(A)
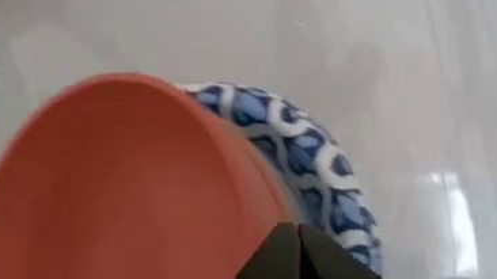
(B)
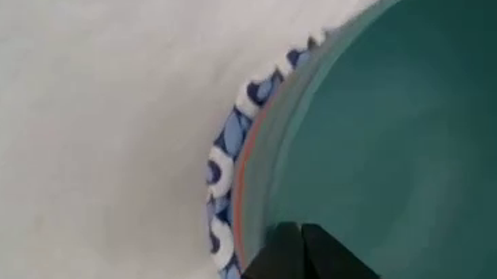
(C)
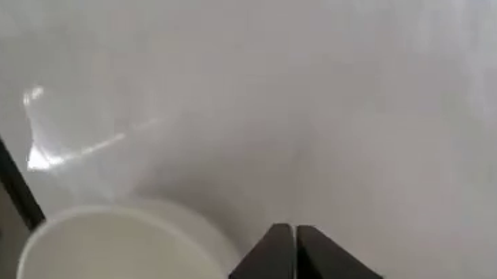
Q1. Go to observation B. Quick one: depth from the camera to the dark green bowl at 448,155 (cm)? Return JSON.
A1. {"value_cm": 17.5}

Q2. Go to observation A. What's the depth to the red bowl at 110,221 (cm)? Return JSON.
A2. {"value_cm": 20.4}

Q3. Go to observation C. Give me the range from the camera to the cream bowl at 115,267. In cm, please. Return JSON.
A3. {"value_cm": 29.7}

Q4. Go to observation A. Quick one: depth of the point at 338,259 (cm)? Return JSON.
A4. {"value_cm": 8.0}

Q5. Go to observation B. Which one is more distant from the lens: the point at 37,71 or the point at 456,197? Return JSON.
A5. {"value": "point at 37,71"}

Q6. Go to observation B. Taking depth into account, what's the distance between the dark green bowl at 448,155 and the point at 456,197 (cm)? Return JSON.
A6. {"value_cm": 1.8}

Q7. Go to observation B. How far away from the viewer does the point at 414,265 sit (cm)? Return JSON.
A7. {"value_cm": 17.1}

